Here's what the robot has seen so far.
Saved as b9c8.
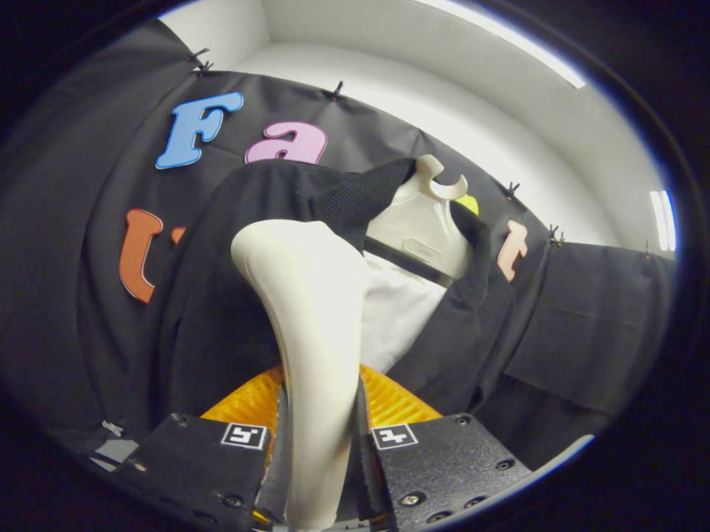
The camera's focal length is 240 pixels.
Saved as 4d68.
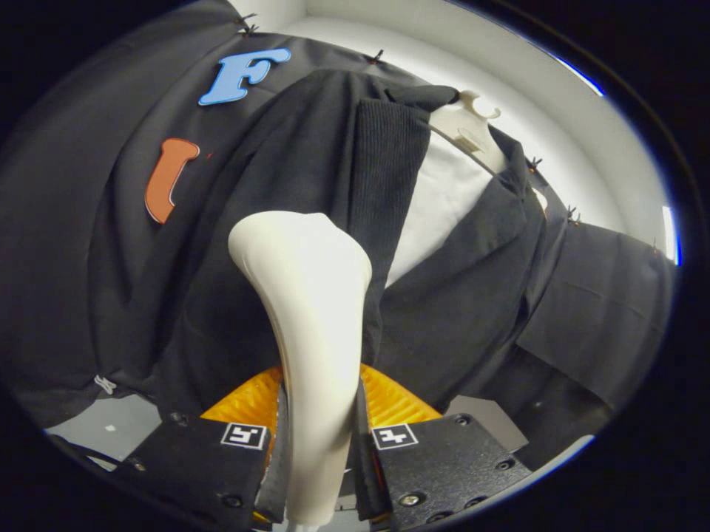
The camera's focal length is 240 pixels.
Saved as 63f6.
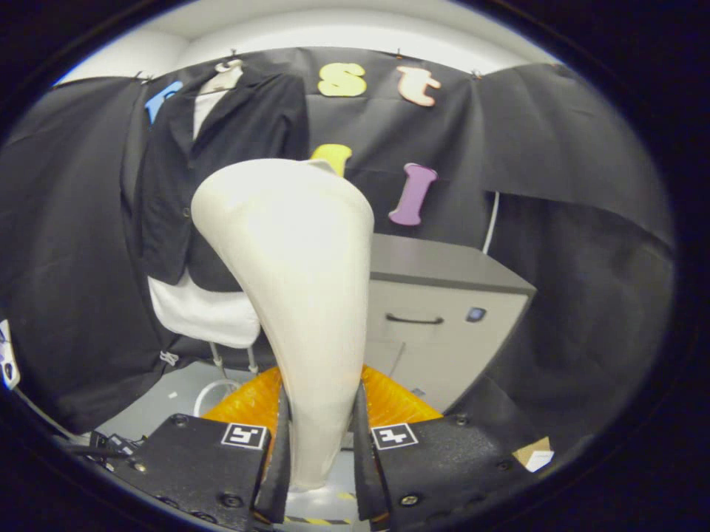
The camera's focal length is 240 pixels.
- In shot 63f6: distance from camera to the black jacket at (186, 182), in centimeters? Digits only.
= 35.5
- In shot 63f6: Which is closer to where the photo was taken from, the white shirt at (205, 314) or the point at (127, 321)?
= white shirt at (205, 314)
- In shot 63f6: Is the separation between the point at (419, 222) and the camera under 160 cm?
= yes
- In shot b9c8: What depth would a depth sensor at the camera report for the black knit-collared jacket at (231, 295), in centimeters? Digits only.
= 16.6
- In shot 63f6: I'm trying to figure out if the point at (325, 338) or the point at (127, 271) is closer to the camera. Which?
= point at (325, 338)
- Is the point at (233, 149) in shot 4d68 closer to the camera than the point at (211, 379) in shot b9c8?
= no
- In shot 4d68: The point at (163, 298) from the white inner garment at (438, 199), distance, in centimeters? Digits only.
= 29.6
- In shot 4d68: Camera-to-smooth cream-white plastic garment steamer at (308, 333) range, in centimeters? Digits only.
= 10.3
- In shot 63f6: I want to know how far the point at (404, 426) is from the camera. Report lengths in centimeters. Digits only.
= 6.6
